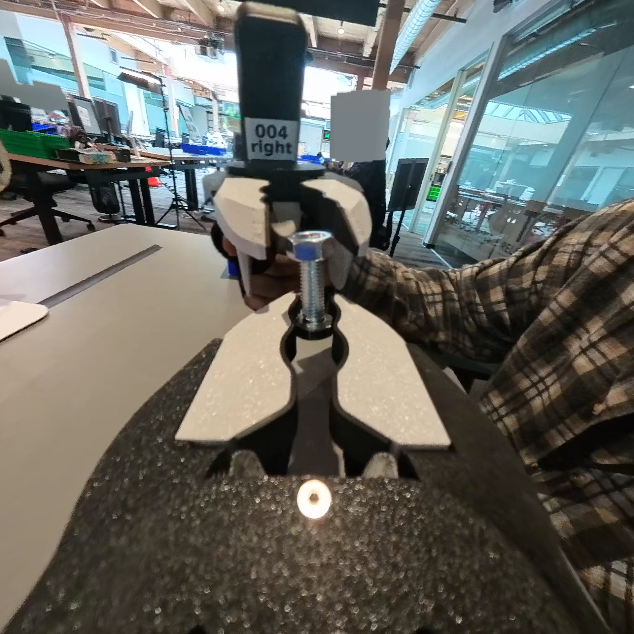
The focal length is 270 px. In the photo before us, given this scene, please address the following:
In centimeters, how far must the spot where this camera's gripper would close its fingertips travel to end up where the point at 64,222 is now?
389.7

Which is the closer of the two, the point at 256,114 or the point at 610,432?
the point at 256,114

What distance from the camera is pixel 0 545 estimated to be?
0.17m

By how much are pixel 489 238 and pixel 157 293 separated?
379.2cm

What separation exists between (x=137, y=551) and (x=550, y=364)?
388 mm

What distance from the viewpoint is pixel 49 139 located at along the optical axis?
5.574 feet

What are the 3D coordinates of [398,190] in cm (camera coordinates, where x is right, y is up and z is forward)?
(51.3, 79.7, 167.5)

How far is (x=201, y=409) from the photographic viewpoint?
0.07 meters

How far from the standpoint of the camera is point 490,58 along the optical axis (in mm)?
3090

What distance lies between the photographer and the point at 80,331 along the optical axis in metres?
0.34

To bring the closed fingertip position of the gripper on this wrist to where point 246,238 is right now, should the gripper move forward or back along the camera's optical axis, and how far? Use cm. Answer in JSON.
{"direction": "back", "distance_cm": 3.5}

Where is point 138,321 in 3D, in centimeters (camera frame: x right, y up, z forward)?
(-25.2, -0.7, 37.5)

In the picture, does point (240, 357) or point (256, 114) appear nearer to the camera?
point (240, 357)

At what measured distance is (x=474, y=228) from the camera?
11.736 ft

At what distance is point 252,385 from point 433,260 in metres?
4.06

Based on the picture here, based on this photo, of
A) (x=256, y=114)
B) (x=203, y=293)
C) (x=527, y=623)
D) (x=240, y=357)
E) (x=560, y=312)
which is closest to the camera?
(x=527, y=623)

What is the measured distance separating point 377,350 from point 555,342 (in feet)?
1.04

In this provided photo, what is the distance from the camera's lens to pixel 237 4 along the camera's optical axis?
15.583 feet

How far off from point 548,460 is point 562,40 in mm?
4027

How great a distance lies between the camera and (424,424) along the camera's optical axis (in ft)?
0.22

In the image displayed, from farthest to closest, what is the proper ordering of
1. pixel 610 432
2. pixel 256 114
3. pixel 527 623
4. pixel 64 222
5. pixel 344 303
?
pixel 64 222, pixel 610 432, pixel 256 114, pixel 344 303, pixel 527 623

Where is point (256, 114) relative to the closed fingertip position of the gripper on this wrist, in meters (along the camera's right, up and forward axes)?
(-0.042, 0.134, 0.045)

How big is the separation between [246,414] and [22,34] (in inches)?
348.33

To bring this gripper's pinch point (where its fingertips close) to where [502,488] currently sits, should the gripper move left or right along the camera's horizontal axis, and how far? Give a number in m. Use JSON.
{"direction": "right", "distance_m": 0.039}

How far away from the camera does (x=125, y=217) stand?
311.4 centimetres

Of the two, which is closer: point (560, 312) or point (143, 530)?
point (143, 530)

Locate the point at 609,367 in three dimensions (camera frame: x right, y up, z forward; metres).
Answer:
(0.268, -0.046, 0.244)
